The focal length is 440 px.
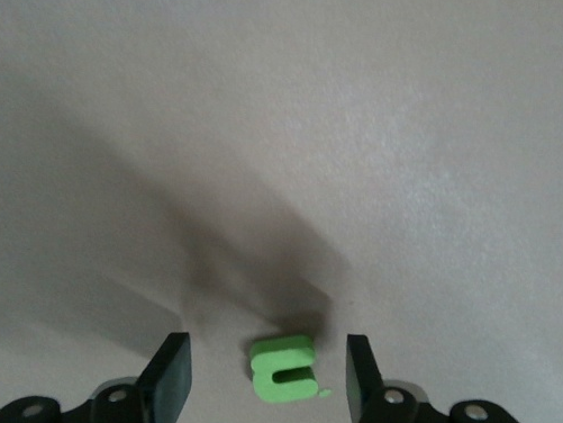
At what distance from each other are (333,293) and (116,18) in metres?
0.115

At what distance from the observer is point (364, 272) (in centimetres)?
16.0

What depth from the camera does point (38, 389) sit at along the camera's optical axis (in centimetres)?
15.8

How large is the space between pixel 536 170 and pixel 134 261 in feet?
0.485

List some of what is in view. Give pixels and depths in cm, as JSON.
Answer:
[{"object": "green letter", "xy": [283, 367], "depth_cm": 15.8}, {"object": "table", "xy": [381, 101], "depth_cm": 14.3}]

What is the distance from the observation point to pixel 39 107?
0.131 m

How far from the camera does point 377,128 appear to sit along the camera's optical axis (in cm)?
14.5

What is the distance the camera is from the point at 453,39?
14.0cm

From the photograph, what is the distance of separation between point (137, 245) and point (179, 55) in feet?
0.206

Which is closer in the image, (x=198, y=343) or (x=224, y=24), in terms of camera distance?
(x=224, y=24)

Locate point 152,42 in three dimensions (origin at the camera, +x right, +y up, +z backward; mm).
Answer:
(-38, 50, -129)

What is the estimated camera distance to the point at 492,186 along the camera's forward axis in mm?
157

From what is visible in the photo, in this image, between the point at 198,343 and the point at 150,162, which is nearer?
the point at 150,162

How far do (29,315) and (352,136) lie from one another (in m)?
0.125

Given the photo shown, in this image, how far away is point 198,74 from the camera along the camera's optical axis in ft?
0.438

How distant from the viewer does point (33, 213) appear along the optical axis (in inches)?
5.48

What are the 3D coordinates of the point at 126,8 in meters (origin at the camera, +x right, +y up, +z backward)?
(-0.045, 0.059, -0.126)

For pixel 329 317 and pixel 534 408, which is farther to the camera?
pixel 534 408
